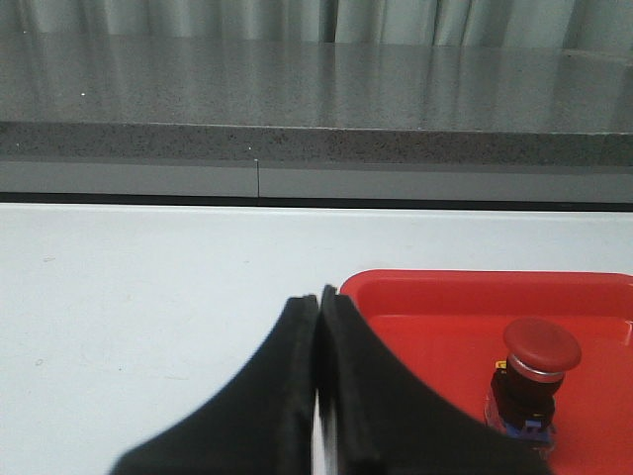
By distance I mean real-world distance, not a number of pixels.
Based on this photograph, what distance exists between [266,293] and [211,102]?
11.24 inches

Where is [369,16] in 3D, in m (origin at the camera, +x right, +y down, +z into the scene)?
(0.117, -0.448, 1.096)

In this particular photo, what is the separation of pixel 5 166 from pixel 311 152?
340 millimetres

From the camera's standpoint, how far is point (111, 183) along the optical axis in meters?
0.555

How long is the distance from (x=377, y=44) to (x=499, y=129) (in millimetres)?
626

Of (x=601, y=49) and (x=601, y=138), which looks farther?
(x=601, y=49)

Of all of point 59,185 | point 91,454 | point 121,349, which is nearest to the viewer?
point 91,454

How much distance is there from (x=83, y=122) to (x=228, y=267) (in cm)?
22.6

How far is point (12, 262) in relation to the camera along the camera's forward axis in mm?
448

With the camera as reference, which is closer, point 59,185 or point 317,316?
point 317,316

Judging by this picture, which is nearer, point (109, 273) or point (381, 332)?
point (381, 332)

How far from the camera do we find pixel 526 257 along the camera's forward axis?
0.481 meters

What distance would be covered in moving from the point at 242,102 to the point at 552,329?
448mm

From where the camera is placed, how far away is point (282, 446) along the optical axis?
6.1 centimetres

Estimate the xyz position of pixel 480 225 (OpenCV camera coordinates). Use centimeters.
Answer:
(18.0, 1.1, 53.9)

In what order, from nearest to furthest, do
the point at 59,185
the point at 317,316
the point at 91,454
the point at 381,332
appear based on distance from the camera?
the point at 317,316 < the point at 91,454 < the point at 381,332 < the point at 59,185

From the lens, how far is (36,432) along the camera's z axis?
0.290m

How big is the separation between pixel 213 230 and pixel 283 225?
0.075 meters

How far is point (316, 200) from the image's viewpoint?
572 millimetres

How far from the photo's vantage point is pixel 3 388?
0.318 metres

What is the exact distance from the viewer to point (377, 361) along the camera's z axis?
0.086 metres

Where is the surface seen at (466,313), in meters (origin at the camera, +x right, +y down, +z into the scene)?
(0.120, 0.079, 0.392)

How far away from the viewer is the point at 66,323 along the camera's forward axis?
0.376 m
